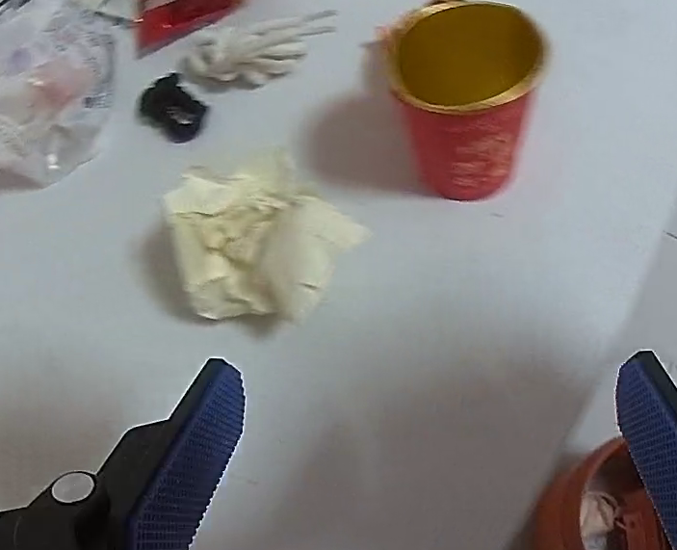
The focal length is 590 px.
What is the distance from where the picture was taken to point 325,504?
0.24 meters

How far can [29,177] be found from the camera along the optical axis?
1.158 feet

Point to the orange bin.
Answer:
(587, 535)

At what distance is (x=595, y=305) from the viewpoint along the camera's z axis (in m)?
0.26

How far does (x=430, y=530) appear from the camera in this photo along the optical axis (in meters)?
0.22

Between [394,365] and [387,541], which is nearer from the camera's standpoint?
[387,541]

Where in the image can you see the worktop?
(429, 380)

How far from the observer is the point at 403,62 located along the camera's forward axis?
253 millimetres

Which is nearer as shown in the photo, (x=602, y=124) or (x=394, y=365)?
(x=394, y=365)

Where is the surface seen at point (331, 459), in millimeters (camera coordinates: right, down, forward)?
(-4, 79, 244)

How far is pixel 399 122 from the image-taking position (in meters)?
0.32

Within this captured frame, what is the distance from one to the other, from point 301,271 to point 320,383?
5.6 cm

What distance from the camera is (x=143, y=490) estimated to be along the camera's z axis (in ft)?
0.27

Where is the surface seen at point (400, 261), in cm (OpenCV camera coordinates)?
(2.9, -0.6, 28.3)

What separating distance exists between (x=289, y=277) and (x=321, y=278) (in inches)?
0.50

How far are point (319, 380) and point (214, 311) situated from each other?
57 mm

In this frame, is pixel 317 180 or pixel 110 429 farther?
pixel 317 180

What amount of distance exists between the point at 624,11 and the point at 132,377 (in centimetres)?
38.0

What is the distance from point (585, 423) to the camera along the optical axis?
913 millimetres
